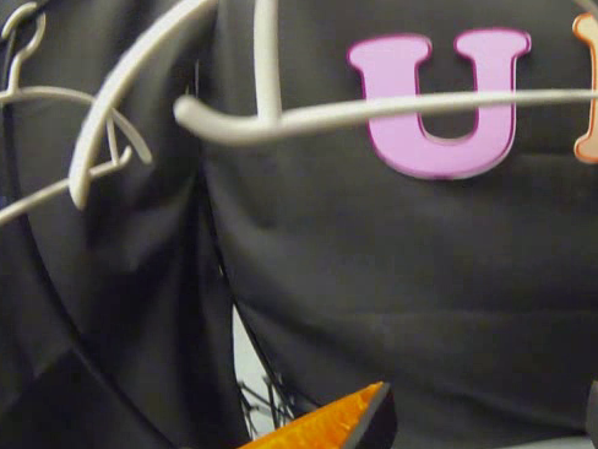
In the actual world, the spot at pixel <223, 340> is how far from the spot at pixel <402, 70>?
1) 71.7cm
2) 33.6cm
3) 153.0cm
1)
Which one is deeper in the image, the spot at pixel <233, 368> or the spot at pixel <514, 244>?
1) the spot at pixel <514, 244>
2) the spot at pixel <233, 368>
2)
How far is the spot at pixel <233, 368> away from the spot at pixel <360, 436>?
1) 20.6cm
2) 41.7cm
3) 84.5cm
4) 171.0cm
3)
